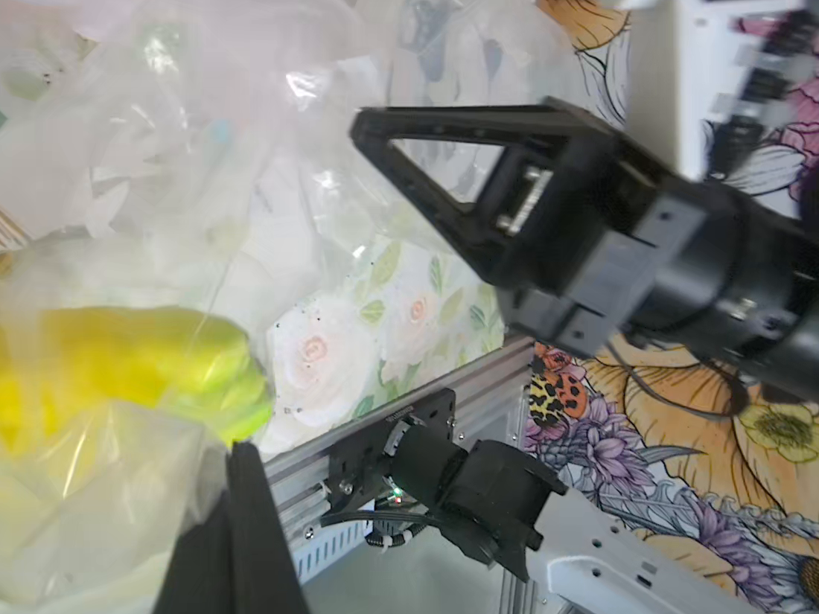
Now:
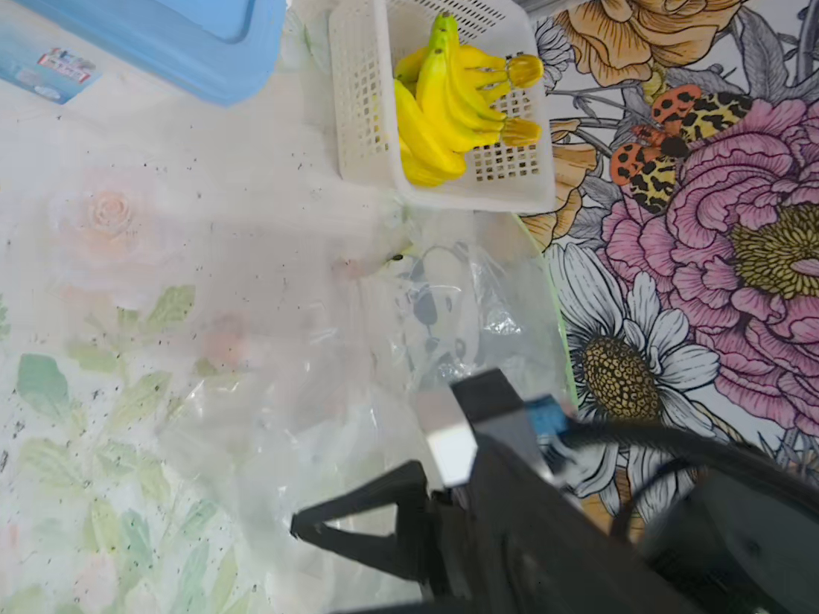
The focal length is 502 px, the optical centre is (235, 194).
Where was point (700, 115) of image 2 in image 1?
out of view
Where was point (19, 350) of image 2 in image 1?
out of view
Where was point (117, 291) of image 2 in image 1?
[76, 12]
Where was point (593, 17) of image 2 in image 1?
out of view
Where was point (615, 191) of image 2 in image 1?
out of view
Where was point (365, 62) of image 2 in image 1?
out of view
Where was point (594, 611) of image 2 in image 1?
on the gripper
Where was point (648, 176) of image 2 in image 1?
out of view
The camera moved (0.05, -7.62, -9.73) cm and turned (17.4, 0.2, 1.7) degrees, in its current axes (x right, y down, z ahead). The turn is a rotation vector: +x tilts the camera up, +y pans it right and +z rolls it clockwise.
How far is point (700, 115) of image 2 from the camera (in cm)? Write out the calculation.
Same point in image 1: out of view, so can't triangulate
Depth ≈ 61.5 cm
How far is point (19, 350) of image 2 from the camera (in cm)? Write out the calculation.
Same point in image 1: out of view, so can't triangulate
Depth ≈ 35.1 cm
